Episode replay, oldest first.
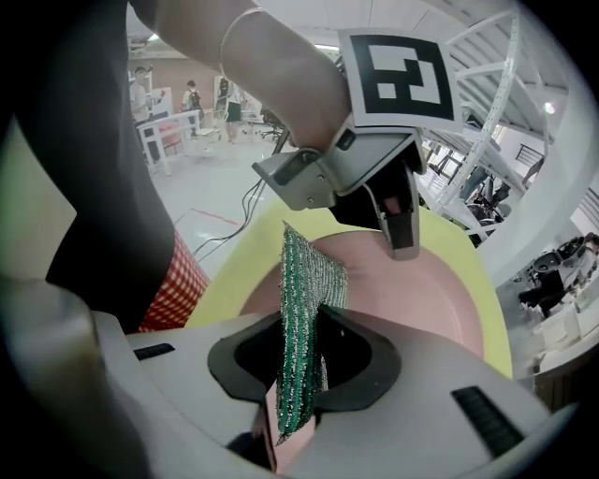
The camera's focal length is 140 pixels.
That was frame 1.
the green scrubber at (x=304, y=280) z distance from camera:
9.4 cm
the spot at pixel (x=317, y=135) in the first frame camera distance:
7.9 cm
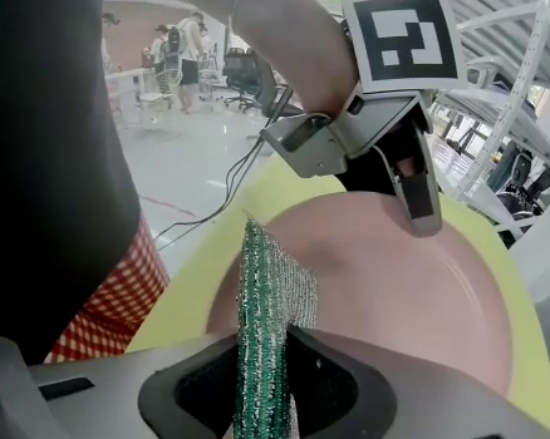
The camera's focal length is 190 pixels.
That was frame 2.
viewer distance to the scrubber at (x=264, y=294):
9.0 cm
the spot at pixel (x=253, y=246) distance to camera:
10.1 cm
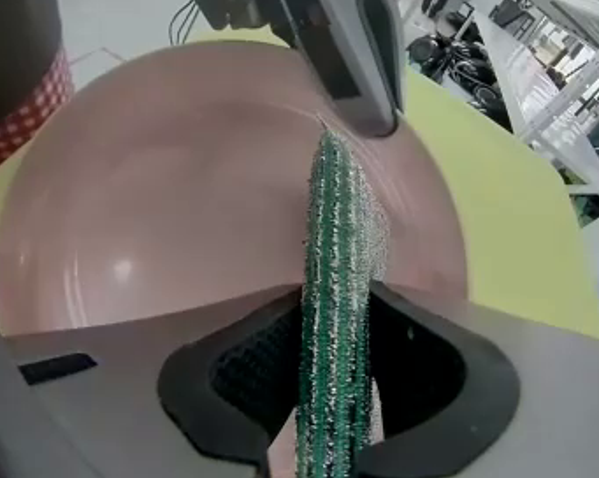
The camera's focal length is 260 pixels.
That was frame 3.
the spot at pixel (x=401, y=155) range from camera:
14.3 cm
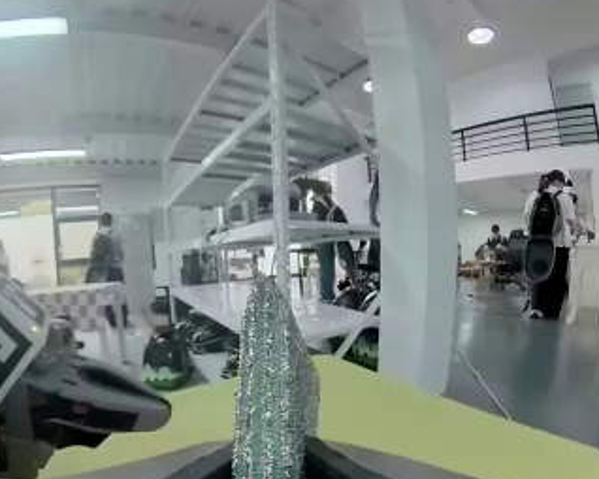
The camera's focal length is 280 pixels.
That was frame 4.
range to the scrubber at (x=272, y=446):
7.0 cm
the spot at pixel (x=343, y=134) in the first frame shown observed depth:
6.3 cm
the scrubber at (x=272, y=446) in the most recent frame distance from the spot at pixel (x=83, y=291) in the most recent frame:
214.9 cm
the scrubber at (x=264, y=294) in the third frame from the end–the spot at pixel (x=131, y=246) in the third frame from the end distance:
19.4 cm
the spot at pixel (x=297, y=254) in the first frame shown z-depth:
10.2 cm
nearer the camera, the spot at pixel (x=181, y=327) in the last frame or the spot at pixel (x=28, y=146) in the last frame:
the spot at pixel (x=181, y=327) in the last frame
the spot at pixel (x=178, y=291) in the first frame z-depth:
15.9 cm
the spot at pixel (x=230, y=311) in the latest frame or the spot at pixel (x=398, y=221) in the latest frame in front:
the spot at pixel (x=398, y=221) in the latest frame
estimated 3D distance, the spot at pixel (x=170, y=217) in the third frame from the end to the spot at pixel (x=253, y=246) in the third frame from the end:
119.6 cm
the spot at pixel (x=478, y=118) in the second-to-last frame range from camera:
34.9 cm
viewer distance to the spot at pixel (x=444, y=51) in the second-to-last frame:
131.8 cm
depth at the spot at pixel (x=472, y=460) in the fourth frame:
25.5 cm
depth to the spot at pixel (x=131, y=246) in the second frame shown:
19.1 cm
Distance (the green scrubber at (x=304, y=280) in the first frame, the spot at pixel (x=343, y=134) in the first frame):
9.1 cm
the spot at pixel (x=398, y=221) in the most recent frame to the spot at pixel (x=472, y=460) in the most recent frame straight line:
91.2 cm
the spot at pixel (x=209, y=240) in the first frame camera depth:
95.6 cm
